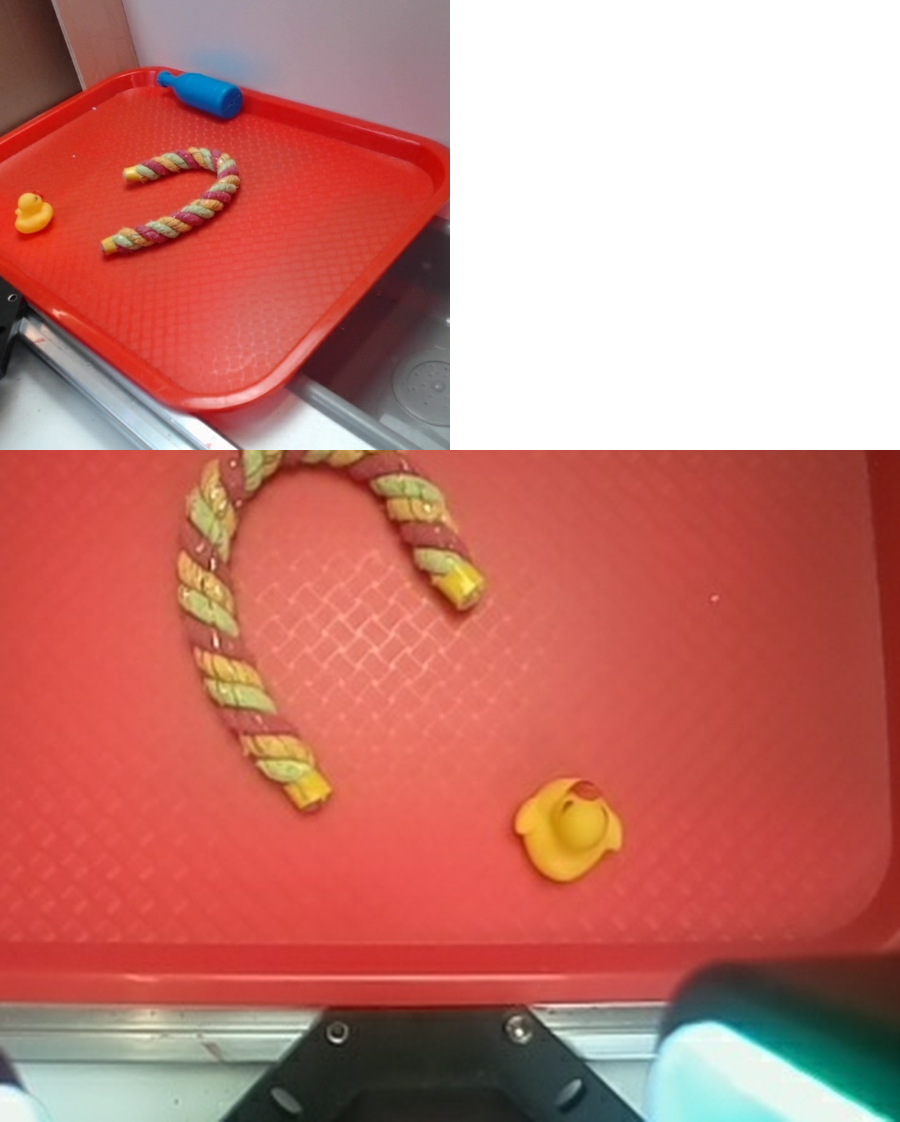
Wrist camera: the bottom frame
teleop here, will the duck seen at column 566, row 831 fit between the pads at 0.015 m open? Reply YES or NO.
NO
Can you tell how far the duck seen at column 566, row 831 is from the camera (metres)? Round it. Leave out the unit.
0.27
